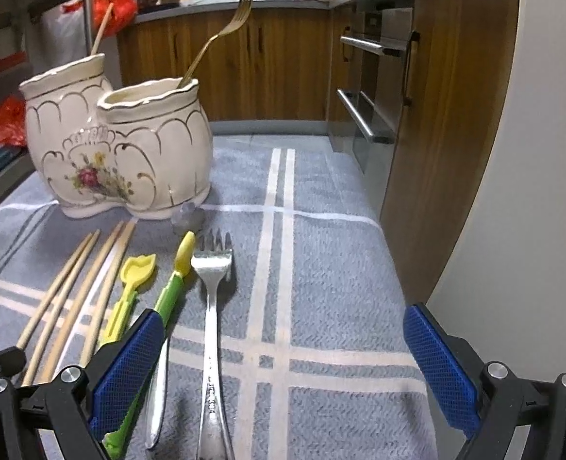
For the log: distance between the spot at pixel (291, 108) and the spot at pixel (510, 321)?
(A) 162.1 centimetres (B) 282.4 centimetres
(A) 162.1 centimetres
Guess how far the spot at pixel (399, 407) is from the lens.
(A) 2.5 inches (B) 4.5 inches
(B) 4.5 inches
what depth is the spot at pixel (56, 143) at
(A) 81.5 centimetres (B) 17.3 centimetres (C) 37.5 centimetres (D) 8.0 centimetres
(B) 17.3 centimetres
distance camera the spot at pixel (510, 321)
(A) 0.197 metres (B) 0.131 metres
(B) 0.131 metres
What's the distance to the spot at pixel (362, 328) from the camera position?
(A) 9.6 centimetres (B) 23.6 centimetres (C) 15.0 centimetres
(C) 15.0 centimetres
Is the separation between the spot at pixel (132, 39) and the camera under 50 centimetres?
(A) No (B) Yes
(A) No
